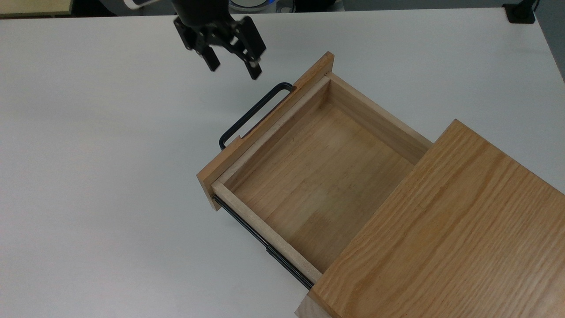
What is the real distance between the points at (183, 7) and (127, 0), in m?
0.070
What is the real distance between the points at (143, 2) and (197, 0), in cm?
6.9
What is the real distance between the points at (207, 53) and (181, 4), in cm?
13.5
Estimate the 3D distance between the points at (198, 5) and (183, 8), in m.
0.022
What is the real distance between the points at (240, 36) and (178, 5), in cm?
9.2
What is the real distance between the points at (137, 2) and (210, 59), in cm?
17.3
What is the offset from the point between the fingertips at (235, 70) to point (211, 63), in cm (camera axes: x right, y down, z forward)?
-4.2, -1.4, 1.1
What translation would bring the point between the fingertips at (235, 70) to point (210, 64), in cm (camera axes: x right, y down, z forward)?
-4.4, -1.3, 0.8
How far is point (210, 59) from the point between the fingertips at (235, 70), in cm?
4.8
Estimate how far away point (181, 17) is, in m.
0.553
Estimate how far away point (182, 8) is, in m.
0.532
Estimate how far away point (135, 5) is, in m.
0.513
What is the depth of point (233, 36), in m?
0.594
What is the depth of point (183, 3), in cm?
52.4
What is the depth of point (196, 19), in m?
0.542
